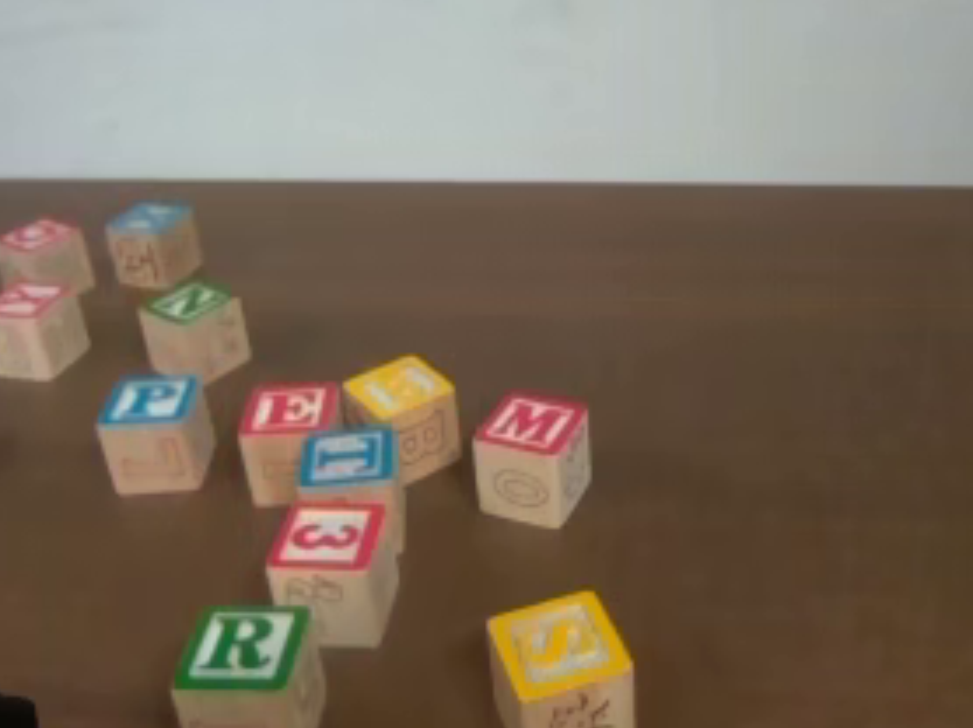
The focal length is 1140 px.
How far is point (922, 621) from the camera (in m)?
0.336
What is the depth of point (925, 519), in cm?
37.5
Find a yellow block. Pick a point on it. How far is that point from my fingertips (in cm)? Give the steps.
Where the fingertips would meet: pixel (554, 725), depth ≈ 9.5 cm
Yellow block: pixel (561, 649), depth ≈ 29.2 cm
Forward = object depth − fingertip depth = 29.2 − 9.5 = 19.7 cm
Right of the fingertips ≈ 0.1 cm
Down from the fingertips ≈ 5.3 cm
Total distance = √(forward² + right² + down²) = √(19.7² + 0.1² + 5.3²) = 20.4 cm
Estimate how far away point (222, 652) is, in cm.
29.7
